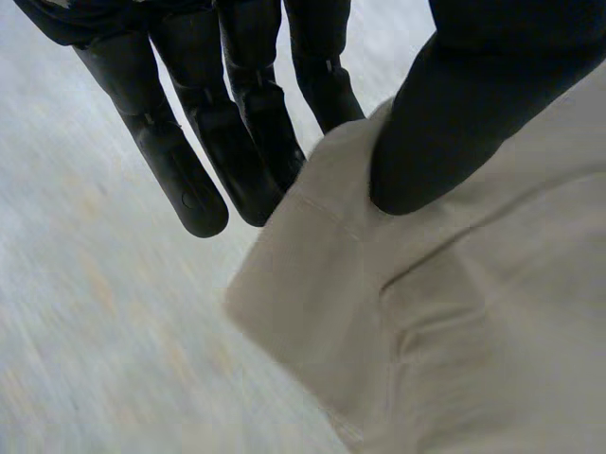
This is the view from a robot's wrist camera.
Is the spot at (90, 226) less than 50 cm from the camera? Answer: no
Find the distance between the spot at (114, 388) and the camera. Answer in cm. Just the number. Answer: 51.5
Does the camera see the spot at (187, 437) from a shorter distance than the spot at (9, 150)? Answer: yes
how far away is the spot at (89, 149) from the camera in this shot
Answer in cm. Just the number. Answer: 63.5
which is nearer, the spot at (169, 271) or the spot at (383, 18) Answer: spot at (169, 271)
